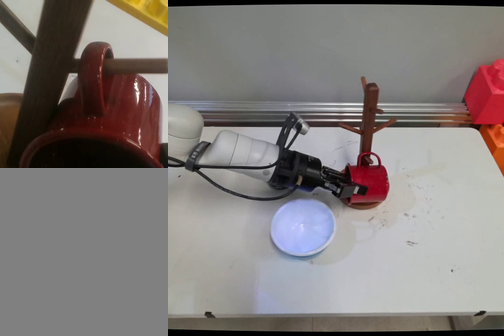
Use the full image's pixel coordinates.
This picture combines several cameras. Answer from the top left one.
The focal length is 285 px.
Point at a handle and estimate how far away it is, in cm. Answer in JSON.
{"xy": [93, 78], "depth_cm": 13.6}
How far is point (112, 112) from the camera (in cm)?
15.2
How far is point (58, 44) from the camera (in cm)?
15.3
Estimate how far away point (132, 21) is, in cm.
57.0
